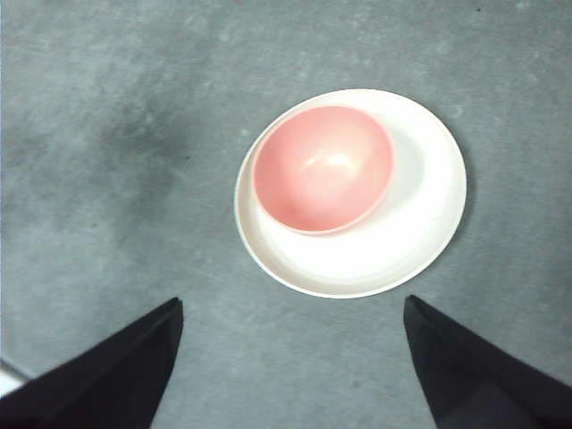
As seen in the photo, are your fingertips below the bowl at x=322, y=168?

Yes.

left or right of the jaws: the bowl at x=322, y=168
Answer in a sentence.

Measured against the claw, the bowl lies right.

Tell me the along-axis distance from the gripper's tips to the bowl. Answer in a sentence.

Counting only the direction the gripper points, the bowl is ahead of the jaw tips by 28.5 centimeters.

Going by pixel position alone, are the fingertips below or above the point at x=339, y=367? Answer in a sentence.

In the picture, the fingertips are above the point at x=339, y=367.

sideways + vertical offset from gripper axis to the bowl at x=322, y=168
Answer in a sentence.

The in-plane displacement from the gripper axis to the bowl at x=322, y=168 amounts to 2.9 centimeters right and 3.1 centimeters down.

